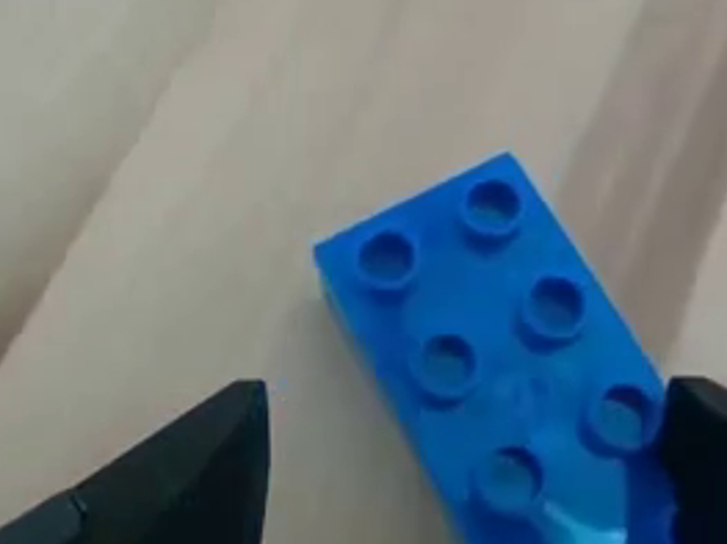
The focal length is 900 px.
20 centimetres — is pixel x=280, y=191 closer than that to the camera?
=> yes
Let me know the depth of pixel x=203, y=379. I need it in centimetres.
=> around 11.3 centimetres
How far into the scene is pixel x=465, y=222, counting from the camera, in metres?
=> around 0.104 metres
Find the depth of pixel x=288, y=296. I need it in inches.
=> around 4.5 inches
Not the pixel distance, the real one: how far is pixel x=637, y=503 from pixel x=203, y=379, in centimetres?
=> around 5.4 centimetres
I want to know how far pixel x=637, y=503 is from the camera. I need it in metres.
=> around 0.097 metres
